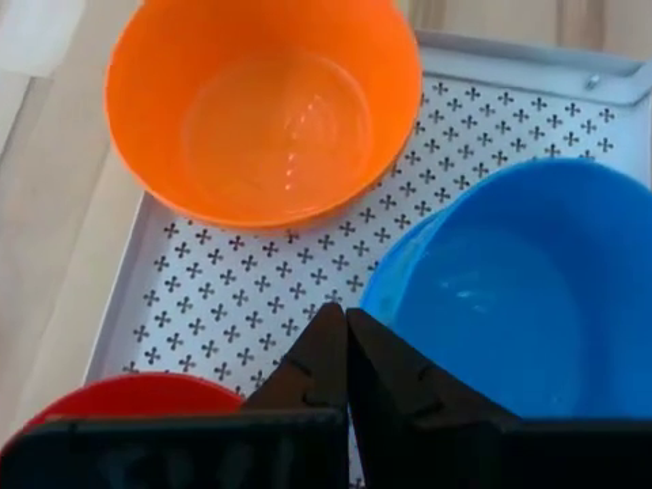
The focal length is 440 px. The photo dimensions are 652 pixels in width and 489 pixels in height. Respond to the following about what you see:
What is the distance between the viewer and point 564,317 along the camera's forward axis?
0.167 metres

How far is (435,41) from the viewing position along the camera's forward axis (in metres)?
0.222

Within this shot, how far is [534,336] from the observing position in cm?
16.8

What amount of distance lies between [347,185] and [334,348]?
125mm

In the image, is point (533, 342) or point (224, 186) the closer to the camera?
point (533, 342)

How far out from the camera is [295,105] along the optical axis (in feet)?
0.690

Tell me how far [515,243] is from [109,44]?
8.86 inches

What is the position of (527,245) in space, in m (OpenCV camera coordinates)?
(0.074, 0.000, 0.165)

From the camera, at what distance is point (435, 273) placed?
0.167 meters

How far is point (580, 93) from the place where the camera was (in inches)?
8.53

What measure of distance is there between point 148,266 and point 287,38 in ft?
0.408

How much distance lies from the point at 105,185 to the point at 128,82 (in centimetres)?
6.1

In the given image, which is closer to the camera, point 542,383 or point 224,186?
point 542,383

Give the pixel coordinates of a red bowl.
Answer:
(122, 406)

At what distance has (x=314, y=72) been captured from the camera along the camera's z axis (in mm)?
213

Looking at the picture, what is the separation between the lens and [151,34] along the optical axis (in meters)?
0.175

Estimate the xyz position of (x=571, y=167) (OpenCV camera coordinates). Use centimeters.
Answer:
(7.4, -2.3, 13.5)

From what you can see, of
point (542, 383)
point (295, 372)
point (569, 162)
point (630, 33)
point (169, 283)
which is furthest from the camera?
point (630, 33)
